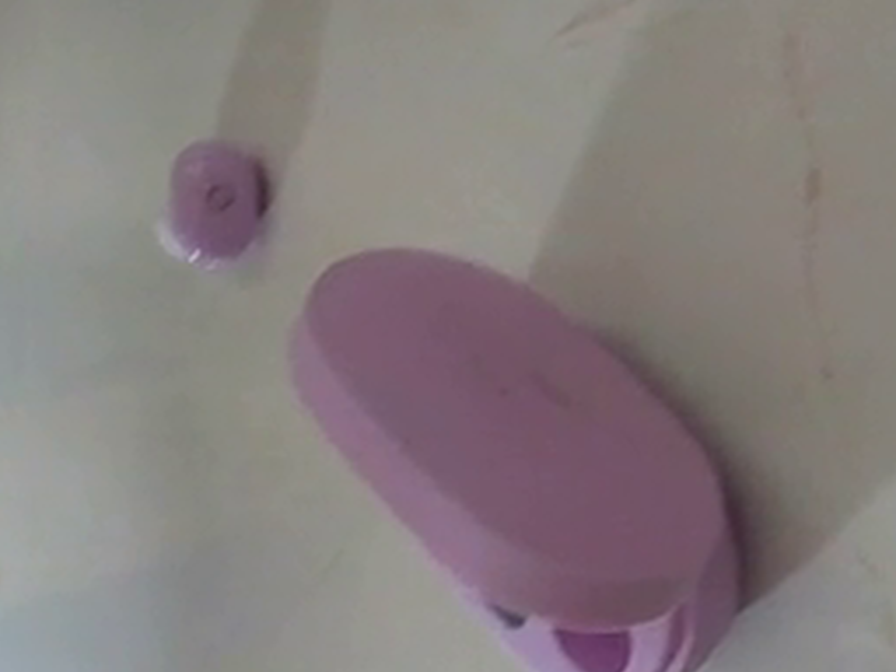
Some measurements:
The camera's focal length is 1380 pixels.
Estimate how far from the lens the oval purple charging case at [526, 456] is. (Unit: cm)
15.3 centimeters
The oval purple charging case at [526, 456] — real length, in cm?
6.8 centimeters
